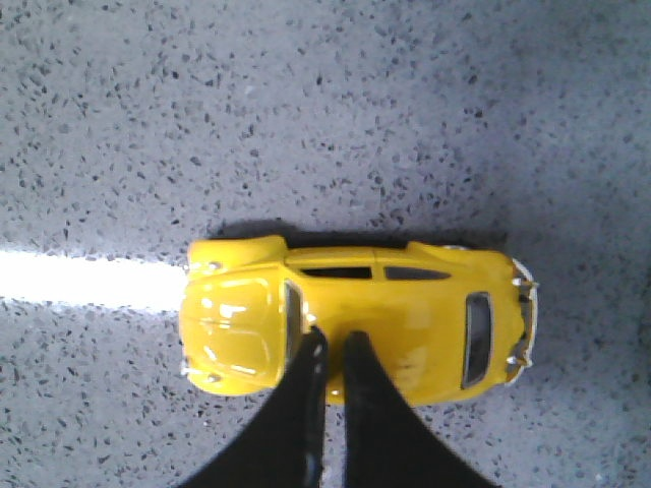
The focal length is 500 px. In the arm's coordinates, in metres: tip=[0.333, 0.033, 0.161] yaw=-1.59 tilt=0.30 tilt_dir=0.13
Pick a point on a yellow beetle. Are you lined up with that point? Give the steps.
Yellow beetle: at (446, 312)
Where the gripper would land: (337, 318)
Gap right in the image ≈ 0.030 m
Gap up in the image ≈ 0.009 m
Image right, in the arm's axes = (cos(yaw), sin(yaw)) = (cos(-1.59), sin(-1.59)) = (-0.019, -1.000)
Image up, in the arm's axes = (-sin(yaw), cos(yaw)) = (1.000, -0.019)
Move = gap right × image right + gap up × image up = 0.030 × (-0.019, -1.000) + 0.009 × (1.000, -0.019) = (0.008, -0.030) m
Target = tip + move = (0.333, 0.033) + (0.008, -0.030) = (0.341, 0.003) m
Distance to move = √(0.008² + (-0.030)²) = 0.031 m
Lined up (within 0.02 m)? 0.031 ≥ 0.02, so no
